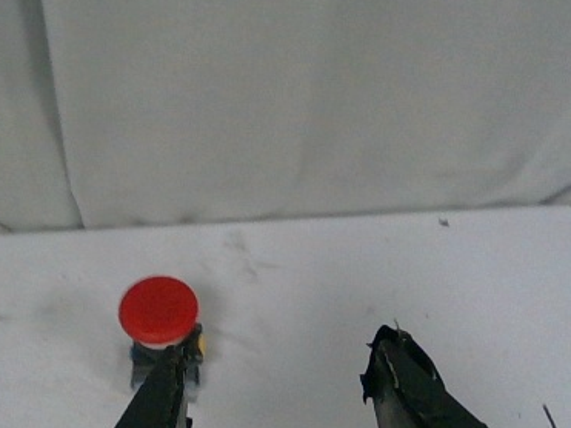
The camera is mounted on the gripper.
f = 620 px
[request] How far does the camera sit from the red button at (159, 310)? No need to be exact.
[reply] 30 centimetres
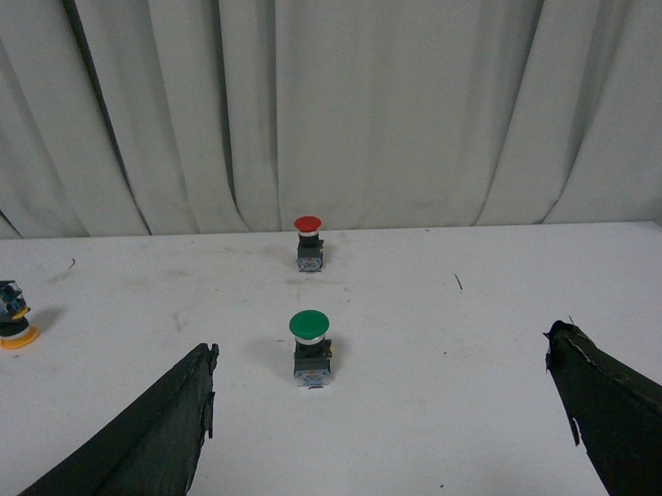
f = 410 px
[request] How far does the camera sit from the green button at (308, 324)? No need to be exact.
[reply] 40 centimetres
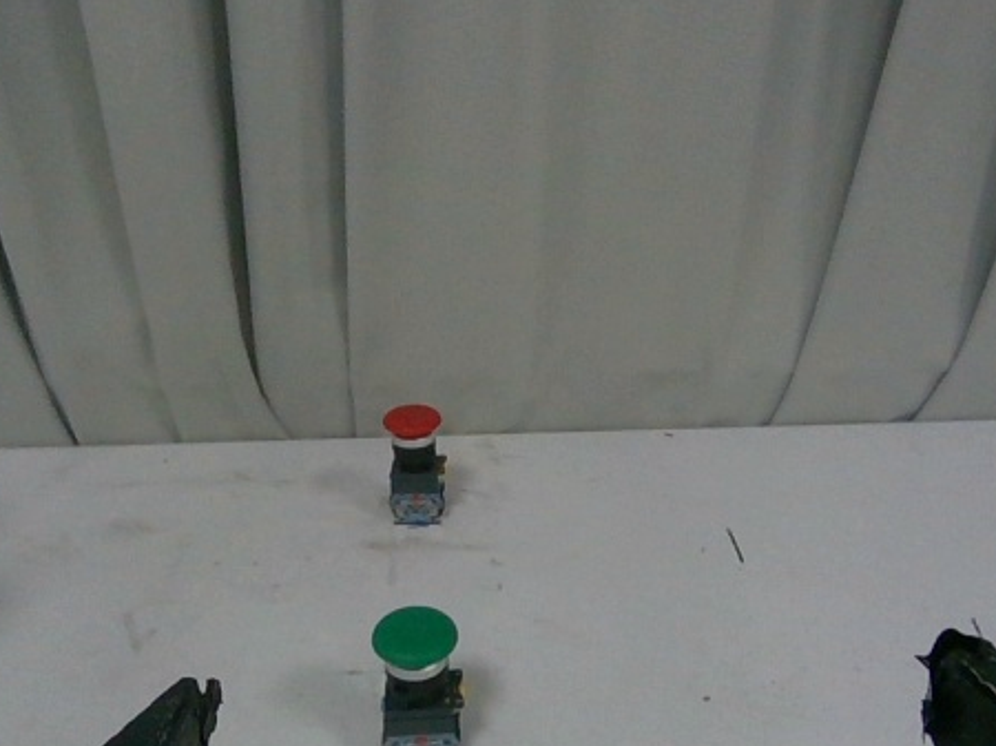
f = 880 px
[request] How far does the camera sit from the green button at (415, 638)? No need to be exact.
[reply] 40 centimetres
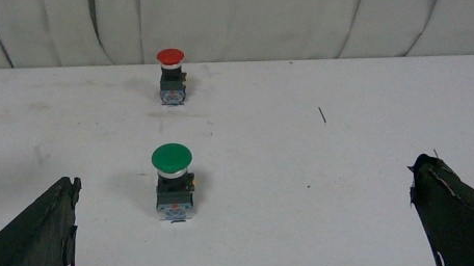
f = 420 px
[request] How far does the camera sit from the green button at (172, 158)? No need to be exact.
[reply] 40 centimetres
